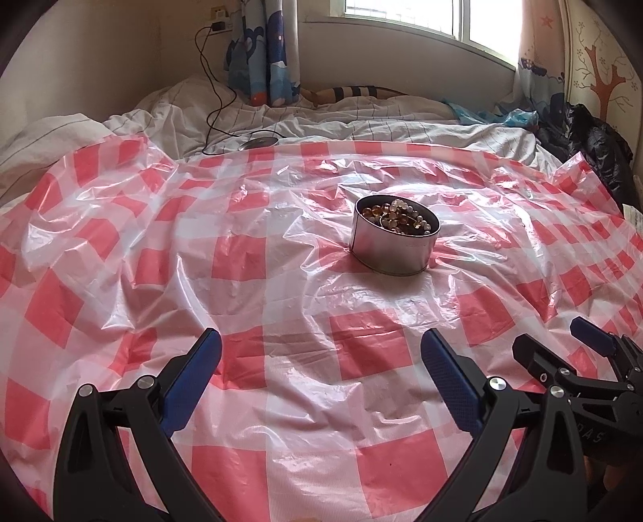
* **the round silver tin @ (396, 249) camera range:** 0.24 metres.
* **the round silver tin @ (396, 249) width:** 0.09 metres.
* **real distance the round silver tin @ (396, 249) to the red-and-white checked plastic sheet @ (240, 261):** 0.16 metres.
